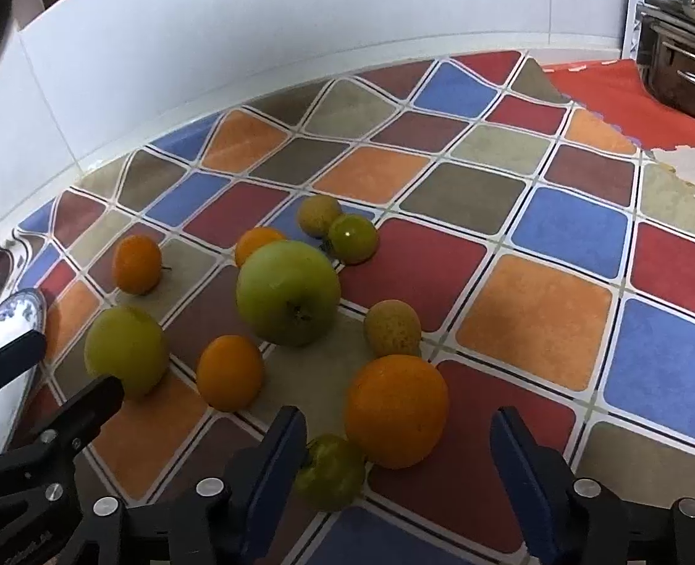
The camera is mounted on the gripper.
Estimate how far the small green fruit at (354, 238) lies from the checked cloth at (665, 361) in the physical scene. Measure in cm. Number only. 17.5
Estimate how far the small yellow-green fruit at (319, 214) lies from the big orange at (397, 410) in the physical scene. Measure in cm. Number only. 13.7
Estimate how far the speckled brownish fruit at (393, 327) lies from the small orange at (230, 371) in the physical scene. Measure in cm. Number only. 7.3
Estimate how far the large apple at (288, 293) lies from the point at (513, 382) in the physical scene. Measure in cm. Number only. 10.5
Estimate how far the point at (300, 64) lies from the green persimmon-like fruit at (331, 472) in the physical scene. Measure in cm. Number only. 37.4
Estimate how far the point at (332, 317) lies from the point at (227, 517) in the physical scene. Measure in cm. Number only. 12.0
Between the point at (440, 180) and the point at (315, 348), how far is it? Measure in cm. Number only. 15.1
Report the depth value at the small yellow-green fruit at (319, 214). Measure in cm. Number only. 22.4
